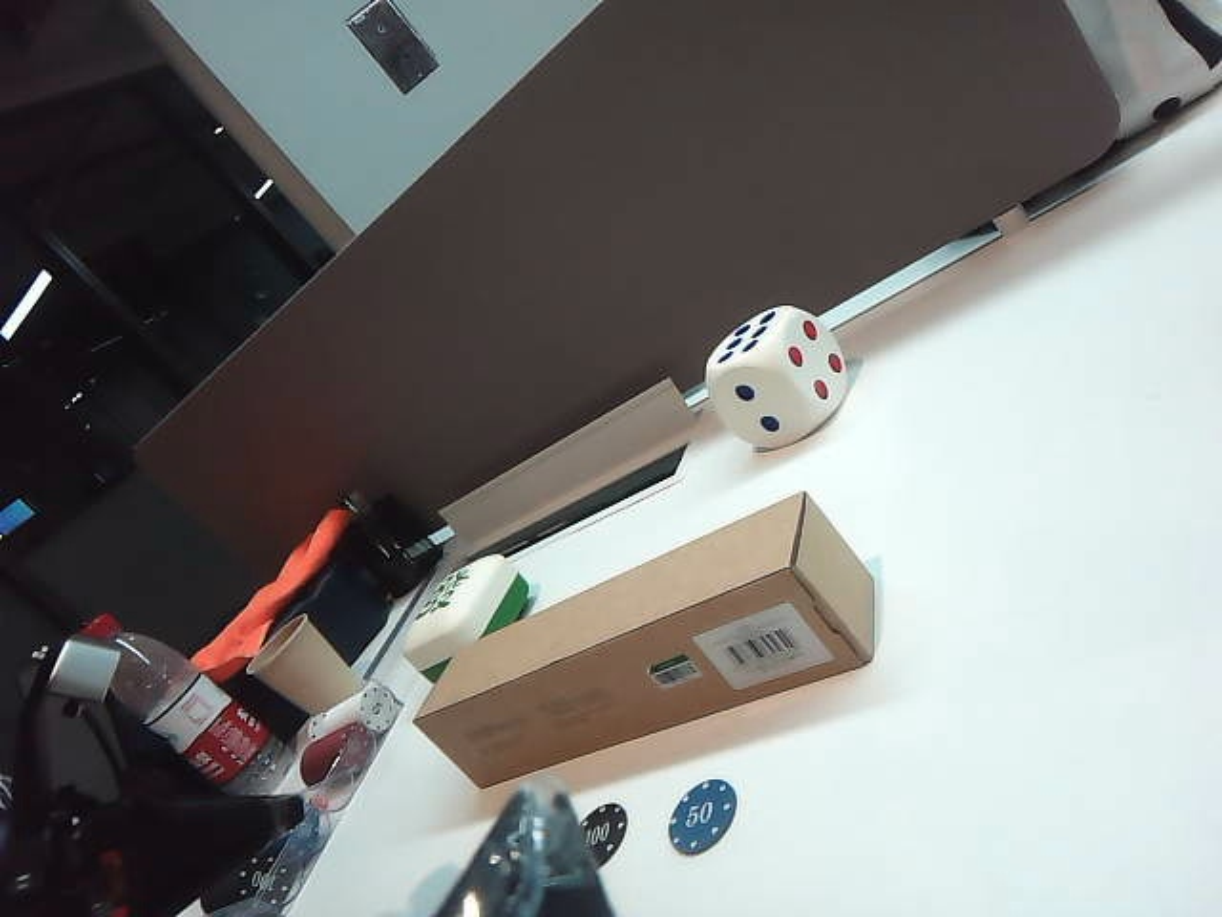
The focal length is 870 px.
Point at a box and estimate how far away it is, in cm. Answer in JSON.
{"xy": [650, 639], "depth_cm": 45.4}
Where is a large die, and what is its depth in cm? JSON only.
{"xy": [779, 375], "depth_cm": 63.6}
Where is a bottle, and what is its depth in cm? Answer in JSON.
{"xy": [180, 709], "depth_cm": 79.3}
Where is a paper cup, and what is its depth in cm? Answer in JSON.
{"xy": [306, 663], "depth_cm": 85.5}
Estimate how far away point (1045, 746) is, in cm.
32.3
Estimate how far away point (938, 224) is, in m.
0.71
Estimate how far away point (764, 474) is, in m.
0.66
